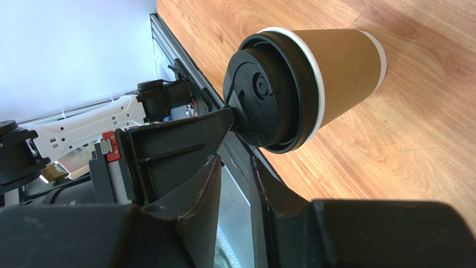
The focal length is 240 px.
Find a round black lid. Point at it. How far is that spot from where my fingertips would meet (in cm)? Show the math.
Where the fingertips would meet: at (233, 160), depth ≈ 14.9 cm
Round black lid: at (270, 86), depth ≈ 14.3 cm
Ahead = object depth - fingertip depth = 14.3 - 14.9 = -0.6 cm
Right of the fingertips ≈ 2.2 cm
Down from the fingertips ≈ -4.5 cm
Distance = √(ahead² + right² + down²) = √((-0.6)² + 2.2² + (-4.5)²) = 5.0 cm
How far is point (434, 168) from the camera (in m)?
0.188
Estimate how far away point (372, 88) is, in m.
0.193
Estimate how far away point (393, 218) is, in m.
0.033
